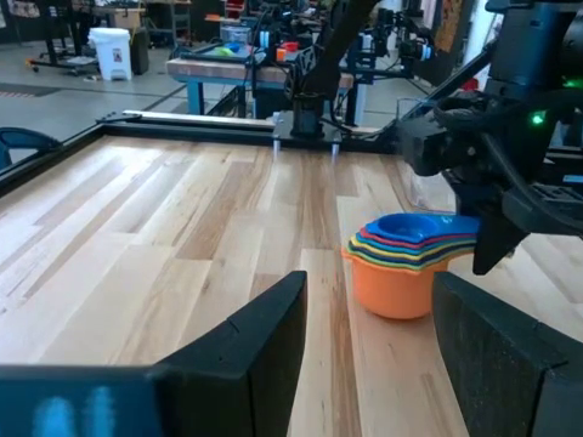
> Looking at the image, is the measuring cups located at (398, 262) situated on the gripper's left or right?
right
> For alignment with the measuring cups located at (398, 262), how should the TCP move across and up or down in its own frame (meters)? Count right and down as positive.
0.036, 0.079
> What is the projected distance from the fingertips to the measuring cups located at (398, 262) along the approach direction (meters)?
0.180
